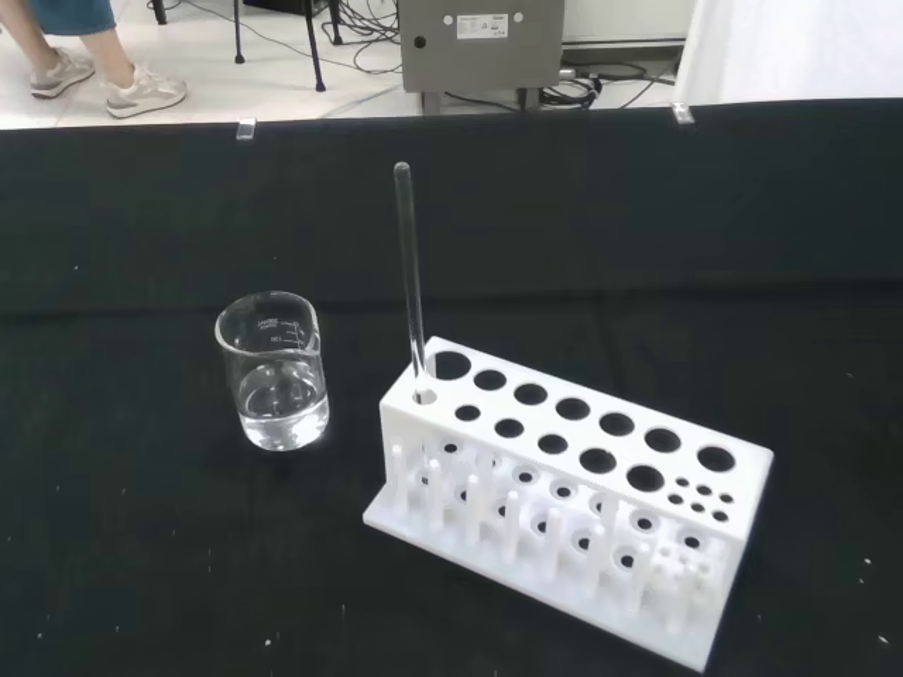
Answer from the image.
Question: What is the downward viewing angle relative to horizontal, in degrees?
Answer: around 42 deg

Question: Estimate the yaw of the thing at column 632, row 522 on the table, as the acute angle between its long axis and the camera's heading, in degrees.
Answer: around 62 deg

